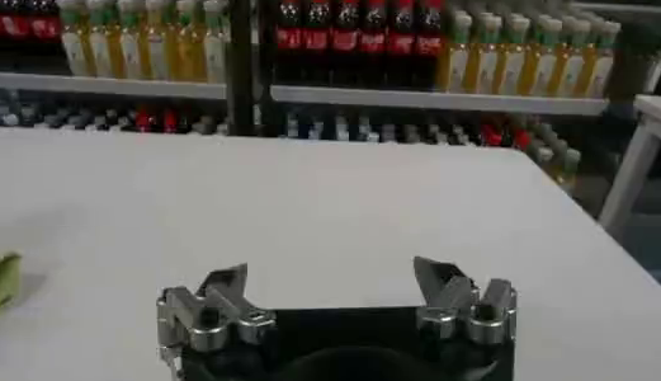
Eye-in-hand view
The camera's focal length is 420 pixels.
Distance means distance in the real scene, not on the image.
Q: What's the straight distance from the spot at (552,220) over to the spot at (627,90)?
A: 812 mm
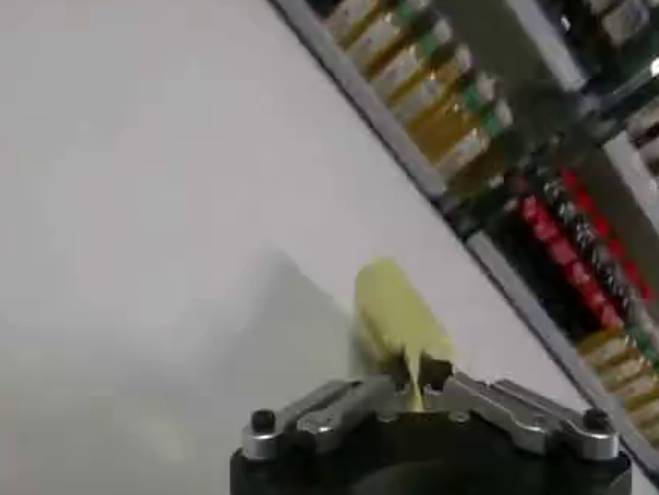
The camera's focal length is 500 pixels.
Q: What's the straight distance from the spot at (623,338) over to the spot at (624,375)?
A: 109 mm
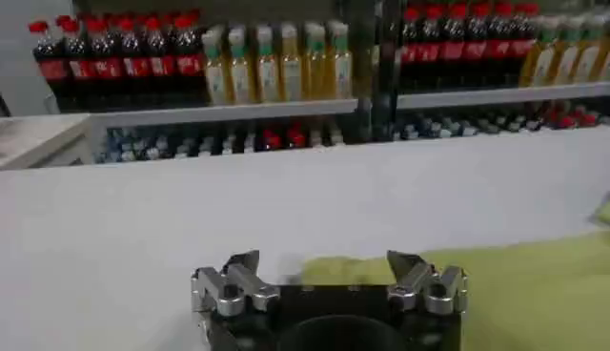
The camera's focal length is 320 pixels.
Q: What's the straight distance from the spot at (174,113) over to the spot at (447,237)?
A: 827 mm
